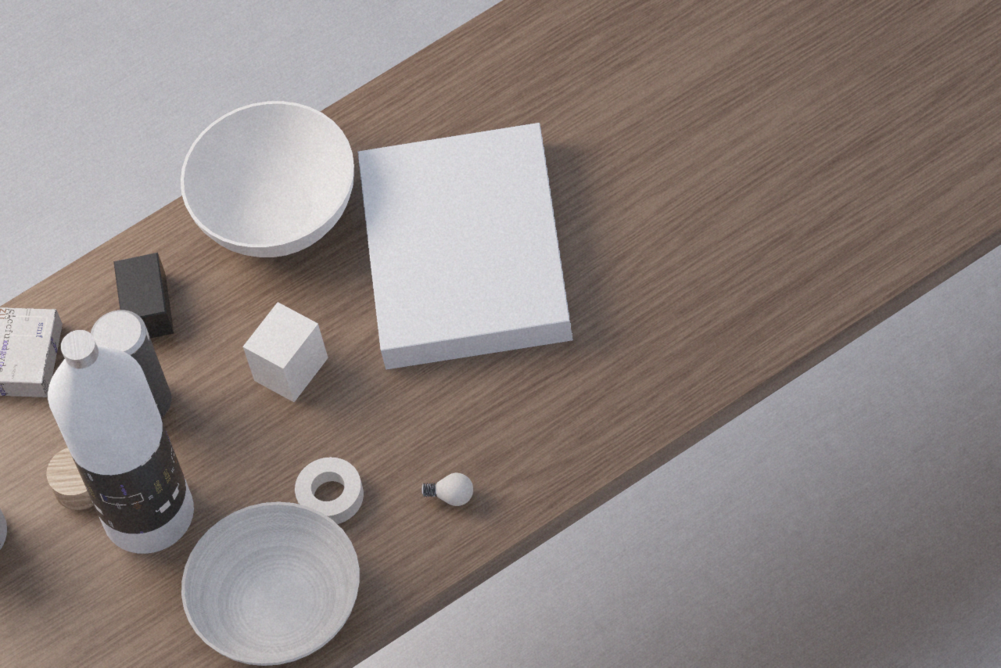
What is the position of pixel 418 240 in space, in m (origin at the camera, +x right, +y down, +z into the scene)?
(-0.079, -0.091, 3.248)

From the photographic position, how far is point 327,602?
309.1 centimetres

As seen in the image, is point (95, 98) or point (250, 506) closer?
point (250, 506)

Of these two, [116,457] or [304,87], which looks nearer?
[116,457]

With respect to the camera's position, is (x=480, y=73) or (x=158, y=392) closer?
(x=158, y=392)

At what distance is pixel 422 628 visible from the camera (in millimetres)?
3799

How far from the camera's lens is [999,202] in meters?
3.244

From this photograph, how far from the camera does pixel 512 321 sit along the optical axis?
3.189m

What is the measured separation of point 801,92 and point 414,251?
0.425 m

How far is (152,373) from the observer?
315.5 cm

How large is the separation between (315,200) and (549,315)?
11.46 inches

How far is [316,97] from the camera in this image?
4196mm

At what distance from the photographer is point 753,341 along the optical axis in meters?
3.193

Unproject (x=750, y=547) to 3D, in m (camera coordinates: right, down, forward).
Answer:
(0.284, 0.243, 3.808)

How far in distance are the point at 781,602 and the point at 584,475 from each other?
695 millimetres

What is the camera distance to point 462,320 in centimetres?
319.6

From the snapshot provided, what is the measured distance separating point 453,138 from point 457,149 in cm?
1.4

